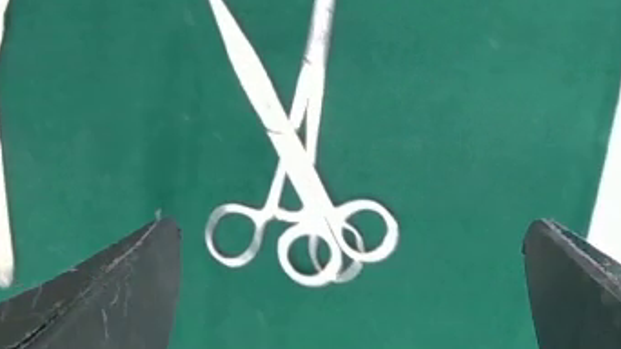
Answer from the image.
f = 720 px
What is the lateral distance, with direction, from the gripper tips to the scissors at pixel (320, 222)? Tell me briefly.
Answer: 16 millimetres left, more or less.
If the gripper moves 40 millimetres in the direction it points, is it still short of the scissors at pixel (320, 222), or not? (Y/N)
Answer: Y.
